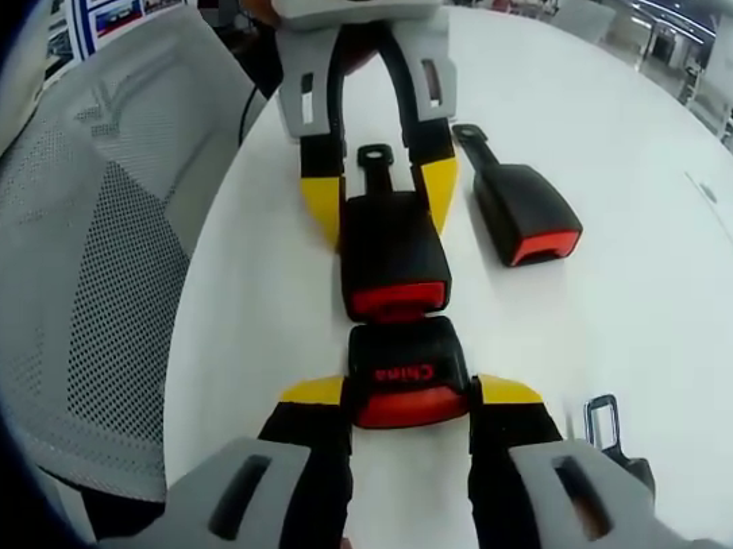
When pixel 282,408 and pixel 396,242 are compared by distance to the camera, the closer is pixel 282,408.
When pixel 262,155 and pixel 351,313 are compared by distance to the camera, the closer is pixel 351,313.
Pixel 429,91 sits 129 millimetres from the camera.
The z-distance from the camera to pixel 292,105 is 127 millimetres.
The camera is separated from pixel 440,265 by 132 millimetres.
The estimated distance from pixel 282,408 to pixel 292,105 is 137 millimetres.
